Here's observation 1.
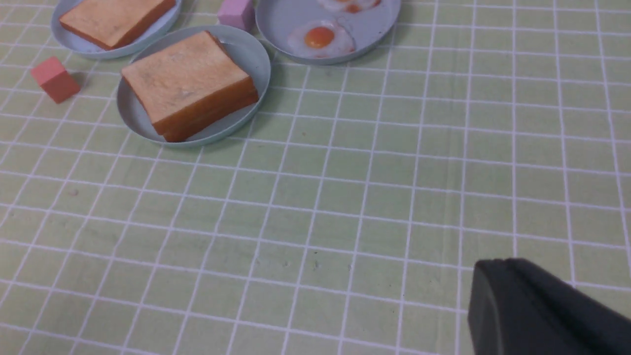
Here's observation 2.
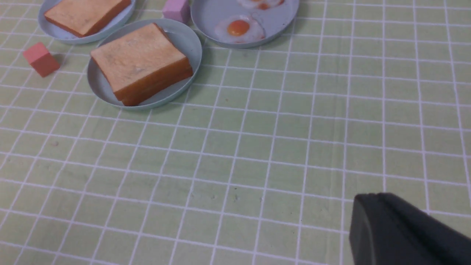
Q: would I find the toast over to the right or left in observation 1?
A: left
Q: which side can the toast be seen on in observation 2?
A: left
